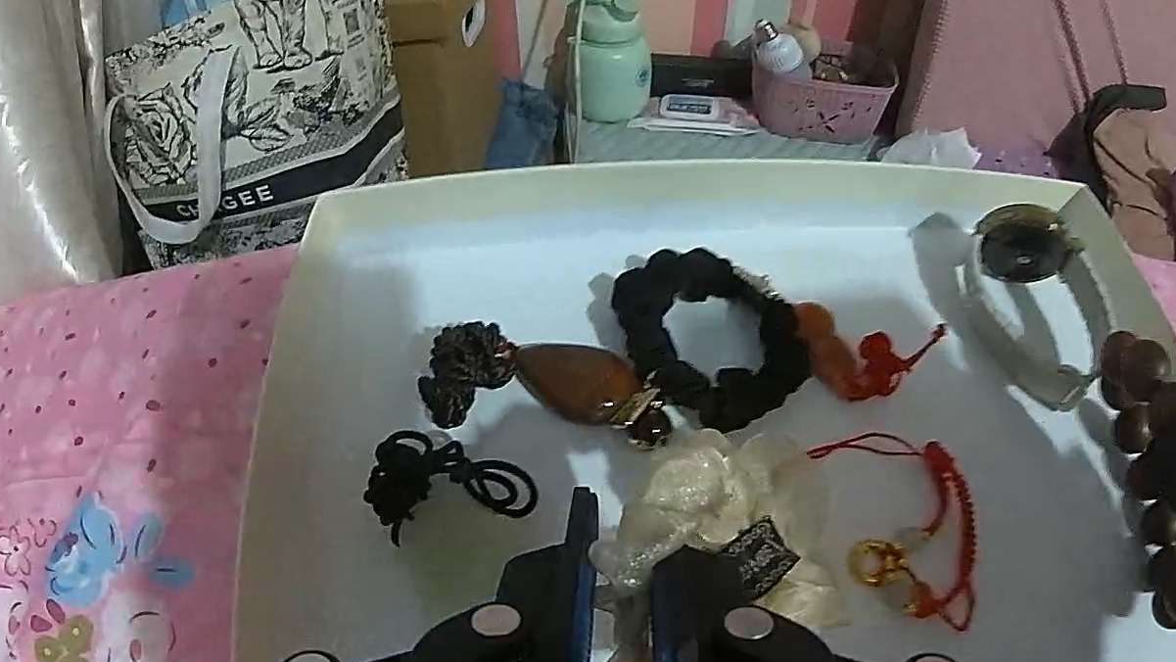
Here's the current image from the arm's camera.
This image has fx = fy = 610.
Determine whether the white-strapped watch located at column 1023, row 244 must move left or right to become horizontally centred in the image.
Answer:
left
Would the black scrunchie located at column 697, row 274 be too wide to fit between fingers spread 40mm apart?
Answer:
Yes
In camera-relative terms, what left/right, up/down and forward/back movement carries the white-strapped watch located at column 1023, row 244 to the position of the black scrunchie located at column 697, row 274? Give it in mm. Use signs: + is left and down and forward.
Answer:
(132, 17, 0)
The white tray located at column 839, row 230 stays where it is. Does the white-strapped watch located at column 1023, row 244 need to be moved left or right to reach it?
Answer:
left
